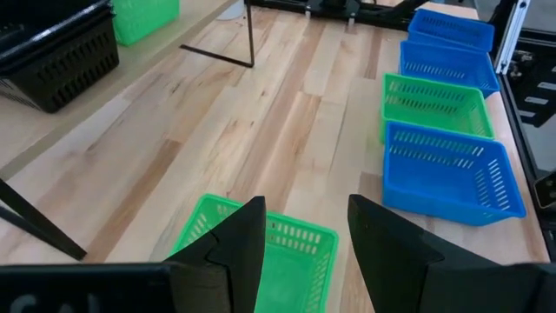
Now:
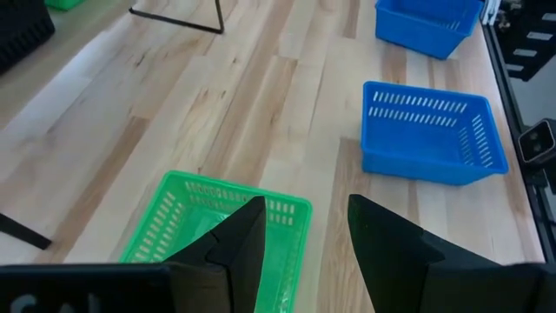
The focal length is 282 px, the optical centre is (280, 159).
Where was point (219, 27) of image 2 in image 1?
[250, 61]
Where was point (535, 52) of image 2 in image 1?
[546, 100]
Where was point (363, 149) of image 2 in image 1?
[384, 183]
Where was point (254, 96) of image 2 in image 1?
[281, 128]
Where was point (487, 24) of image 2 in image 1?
[500, 73]
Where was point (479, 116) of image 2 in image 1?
[496, 161]
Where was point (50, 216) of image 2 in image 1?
[86, 229]
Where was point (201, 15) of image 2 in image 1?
[233, 49]
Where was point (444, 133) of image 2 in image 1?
[461, 174]
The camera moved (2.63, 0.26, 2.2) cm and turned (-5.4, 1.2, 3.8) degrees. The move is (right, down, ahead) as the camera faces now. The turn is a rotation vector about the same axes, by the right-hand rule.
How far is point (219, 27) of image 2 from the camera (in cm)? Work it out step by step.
Match in image 1: (250, 61)
Lens distortion: small
With the camera's turn undone = (250, 61) rotated by (5.4, -1.2, -3.8) degrees = (235, 32)
Disparity in x = 235 - 219 = 16 px
Pixels from centre = 235 - 280 = -45 px
Depth = (focal length * move right - pixels from centre * move ahead) / disparity = (282 * 2.63 - (-45) * 2.2) / 16 = (741.66 - (-99)) / 16 = 840.66 / 16 = 52.5 cm
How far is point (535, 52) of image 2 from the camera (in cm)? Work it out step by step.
Match in image 1: (546, 100)
Lens distortion: small
With the camera's turn undone = (546, 100) rotated by (5.4, -1.2, -3.8) degrees = (537, 55)
Disparity in y = 55 - 52 = 3 px, too small to triangulate
Estimated depth ≈ 67.0 cm
